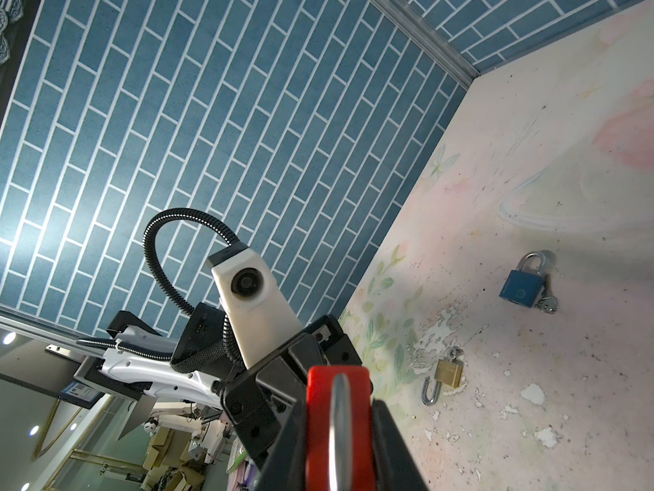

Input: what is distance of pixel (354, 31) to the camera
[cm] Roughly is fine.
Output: 66
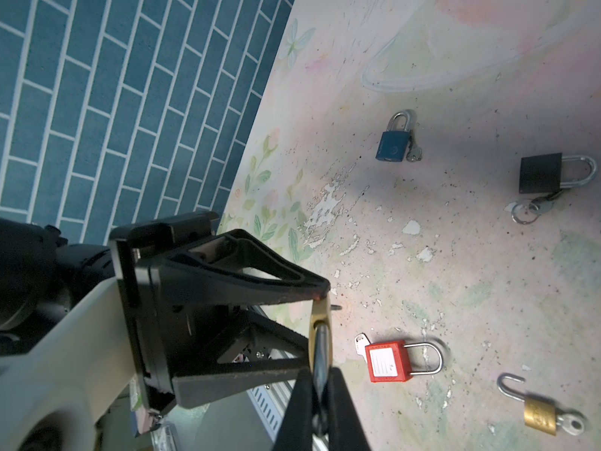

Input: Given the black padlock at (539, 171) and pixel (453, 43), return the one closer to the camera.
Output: black padlock at (539, 171)
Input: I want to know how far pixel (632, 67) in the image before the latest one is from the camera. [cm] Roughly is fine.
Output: 33
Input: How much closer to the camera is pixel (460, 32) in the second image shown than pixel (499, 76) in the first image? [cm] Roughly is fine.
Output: 27
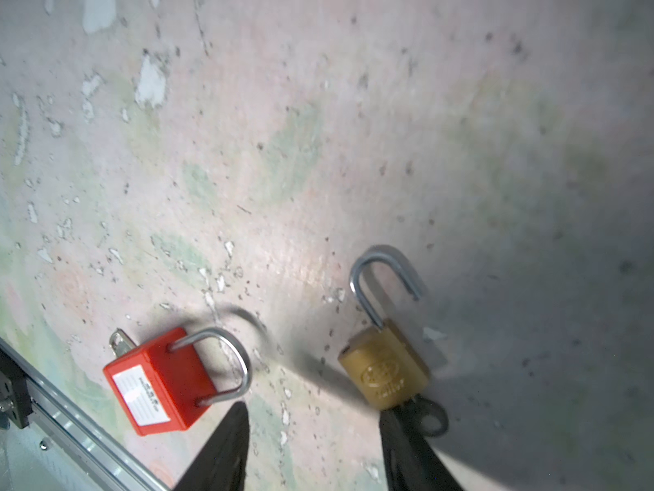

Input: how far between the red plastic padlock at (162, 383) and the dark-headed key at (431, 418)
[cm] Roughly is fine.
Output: 11
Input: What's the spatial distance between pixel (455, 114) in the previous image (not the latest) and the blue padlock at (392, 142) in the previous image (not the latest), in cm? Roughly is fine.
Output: 7
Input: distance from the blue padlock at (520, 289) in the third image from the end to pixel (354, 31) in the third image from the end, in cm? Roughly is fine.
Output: 64
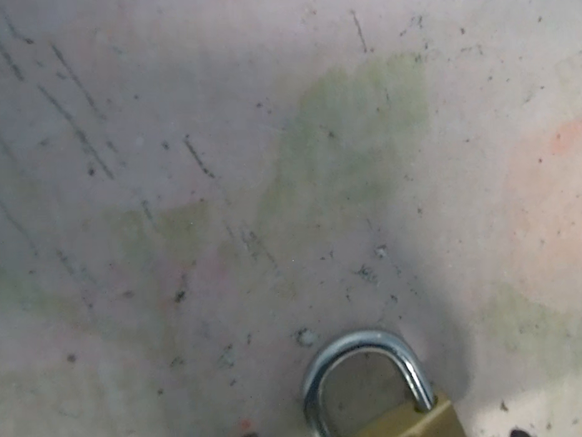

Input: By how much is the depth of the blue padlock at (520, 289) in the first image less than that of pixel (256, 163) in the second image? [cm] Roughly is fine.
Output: 29
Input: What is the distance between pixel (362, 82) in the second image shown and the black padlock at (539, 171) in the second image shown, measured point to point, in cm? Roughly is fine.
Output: 28
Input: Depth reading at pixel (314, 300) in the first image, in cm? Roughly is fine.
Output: 80
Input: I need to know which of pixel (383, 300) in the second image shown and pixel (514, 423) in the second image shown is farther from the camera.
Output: pixel (383, 300) in the second image shown
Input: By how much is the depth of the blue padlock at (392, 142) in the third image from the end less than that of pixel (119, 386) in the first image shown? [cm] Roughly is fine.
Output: 7
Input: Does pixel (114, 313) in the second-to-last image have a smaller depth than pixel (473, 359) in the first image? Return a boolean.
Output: true
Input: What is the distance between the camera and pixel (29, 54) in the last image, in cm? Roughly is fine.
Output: 9
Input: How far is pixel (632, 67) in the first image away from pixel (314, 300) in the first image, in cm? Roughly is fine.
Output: 71
